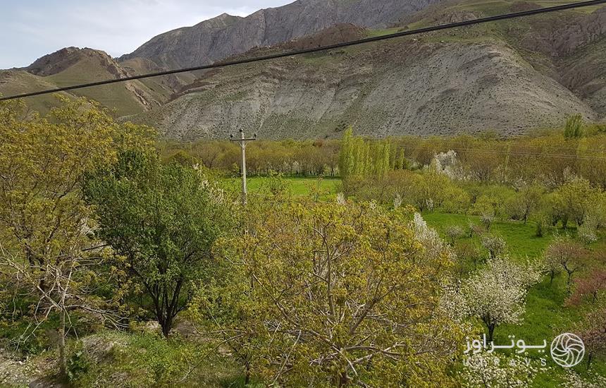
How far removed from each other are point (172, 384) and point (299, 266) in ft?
19.2

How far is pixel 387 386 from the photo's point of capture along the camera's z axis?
6172 mm

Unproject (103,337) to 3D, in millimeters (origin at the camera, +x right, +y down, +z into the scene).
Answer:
(-7507, 5388, 12836)

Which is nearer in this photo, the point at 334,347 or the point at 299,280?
the point at 334,347

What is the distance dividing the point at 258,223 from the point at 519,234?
88.1 ft

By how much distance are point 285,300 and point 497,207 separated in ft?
115

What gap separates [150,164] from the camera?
17.8 metres

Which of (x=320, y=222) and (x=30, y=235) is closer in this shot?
(x=320, y=222)

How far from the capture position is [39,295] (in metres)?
13.2

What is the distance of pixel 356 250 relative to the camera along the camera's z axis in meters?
7.68

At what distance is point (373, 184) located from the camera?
42.2 m

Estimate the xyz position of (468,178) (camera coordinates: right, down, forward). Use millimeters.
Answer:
(23257, -2222, 47875)

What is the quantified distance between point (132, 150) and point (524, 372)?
19842mm

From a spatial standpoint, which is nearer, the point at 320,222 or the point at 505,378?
the point at 320,222

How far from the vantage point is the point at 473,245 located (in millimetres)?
26359

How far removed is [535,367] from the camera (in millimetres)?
14086

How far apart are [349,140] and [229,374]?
40.9m

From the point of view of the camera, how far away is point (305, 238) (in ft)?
28.3

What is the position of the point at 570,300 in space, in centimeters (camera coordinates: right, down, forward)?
(1404, 557, 1794)

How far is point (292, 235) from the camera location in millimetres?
10852

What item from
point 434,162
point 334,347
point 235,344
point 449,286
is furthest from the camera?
point 434,162

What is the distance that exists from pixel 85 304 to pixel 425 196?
35.2 m

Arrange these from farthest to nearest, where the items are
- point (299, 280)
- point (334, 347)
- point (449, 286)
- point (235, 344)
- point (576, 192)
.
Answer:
point (576, 192) > point (449, 286) > point (235, 344) > point (299, 280) > point (334, 347)
